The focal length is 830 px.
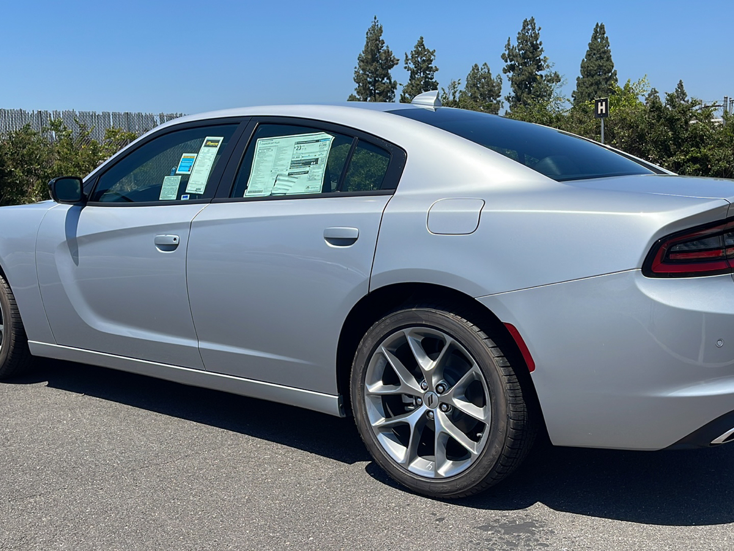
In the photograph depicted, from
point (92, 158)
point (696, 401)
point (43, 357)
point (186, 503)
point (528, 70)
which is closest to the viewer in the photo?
point (696, 401)

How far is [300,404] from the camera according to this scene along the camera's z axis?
368 centimetres

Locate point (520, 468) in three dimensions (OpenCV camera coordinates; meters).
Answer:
(0.66, 0.82, 3.55)

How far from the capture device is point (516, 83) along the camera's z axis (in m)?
65.5

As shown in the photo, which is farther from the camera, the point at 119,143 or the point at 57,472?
the point at 119,143

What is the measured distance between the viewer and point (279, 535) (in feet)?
9.78

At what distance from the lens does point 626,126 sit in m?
18.2

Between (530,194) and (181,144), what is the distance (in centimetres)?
202

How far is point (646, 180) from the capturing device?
3.38 meters

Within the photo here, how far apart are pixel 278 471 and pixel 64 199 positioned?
1.98 m

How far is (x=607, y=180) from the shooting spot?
339 centimetres

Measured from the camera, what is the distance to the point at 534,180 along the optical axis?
3.21 m

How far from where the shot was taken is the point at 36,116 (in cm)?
2287

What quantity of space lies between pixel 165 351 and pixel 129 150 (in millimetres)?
1180

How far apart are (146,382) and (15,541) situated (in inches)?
87.6

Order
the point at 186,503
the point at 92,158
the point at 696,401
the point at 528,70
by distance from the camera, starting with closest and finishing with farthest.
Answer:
the point at 696,401 < the point at 186,503 < the point at 92,158 < the point at 528,70

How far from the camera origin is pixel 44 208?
4.75 meters

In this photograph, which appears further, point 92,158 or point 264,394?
point 92,158

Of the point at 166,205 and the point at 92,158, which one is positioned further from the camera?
the point at 92,158

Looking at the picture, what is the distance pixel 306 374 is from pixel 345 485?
1.63 ft

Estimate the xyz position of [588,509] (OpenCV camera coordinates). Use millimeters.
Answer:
(842, 889, 3152)

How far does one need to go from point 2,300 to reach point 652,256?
12.4ft

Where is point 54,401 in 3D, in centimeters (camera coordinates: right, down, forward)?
(-178, 71, 476)
